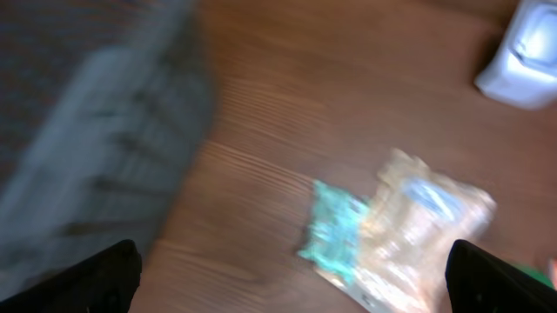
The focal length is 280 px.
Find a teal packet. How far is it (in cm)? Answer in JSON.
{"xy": [339, 209], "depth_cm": 39.9}
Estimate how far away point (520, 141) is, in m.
0.445
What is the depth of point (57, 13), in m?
0.453
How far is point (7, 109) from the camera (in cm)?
36.8
